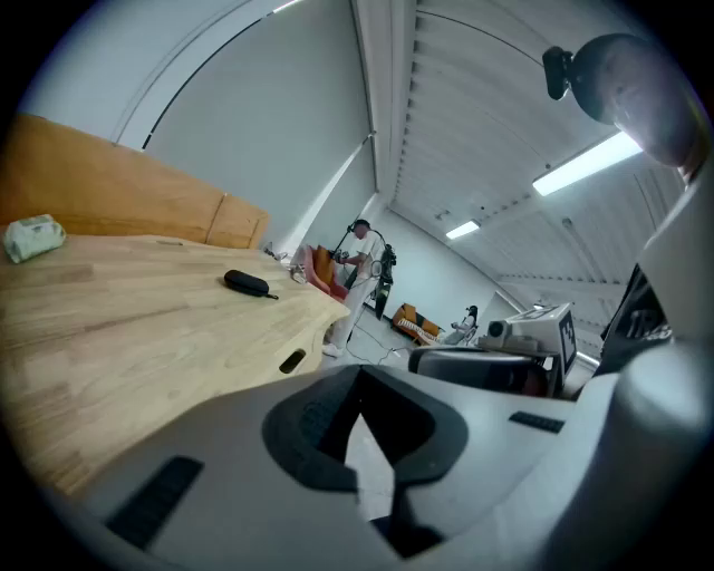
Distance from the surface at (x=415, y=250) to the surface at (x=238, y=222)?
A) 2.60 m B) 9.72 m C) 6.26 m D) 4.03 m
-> D
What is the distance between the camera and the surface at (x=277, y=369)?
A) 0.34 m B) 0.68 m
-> A
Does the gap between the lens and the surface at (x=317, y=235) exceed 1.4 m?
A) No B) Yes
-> B
